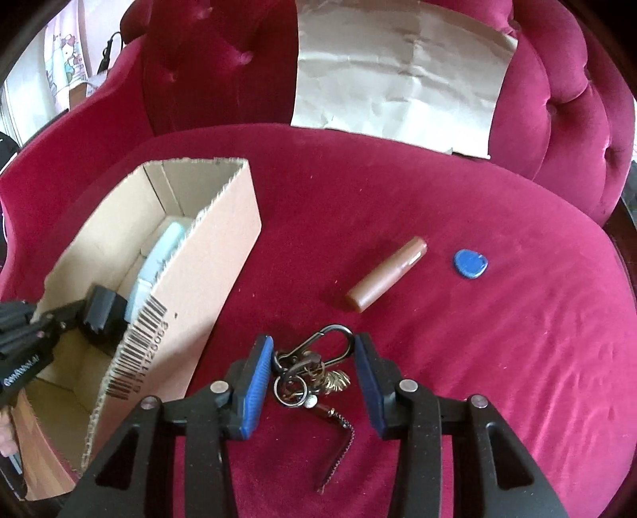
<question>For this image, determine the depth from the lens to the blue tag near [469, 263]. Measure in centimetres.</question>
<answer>I'd estimate 17.1 centimetres.</answer>
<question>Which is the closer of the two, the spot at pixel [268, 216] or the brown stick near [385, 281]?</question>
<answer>Should be the brown stick near [385, 281].</answer>
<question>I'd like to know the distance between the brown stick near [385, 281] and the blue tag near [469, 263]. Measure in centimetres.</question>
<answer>That's roughly 8.1 centimetres.</answer>
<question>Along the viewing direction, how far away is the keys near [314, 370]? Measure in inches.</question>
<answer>Depth: 4.5 inches.</answer>
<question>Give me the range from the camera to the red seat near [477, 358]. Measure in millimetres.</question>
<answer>That's 136 millimetres.</answer>
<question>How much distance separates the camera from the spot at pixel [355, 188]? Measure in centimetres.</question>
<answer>23.0 centimetres.</answer>
